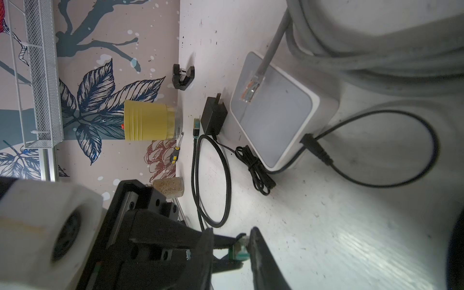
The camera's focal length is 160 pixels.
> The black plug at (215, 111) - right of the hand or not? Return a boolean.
false
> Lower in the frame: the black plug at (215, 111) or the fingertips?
the fingertips
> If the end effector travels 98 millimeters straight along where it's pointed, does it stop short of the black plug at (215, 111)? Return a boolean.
true
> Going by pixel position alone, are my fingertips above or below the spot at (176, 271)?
above
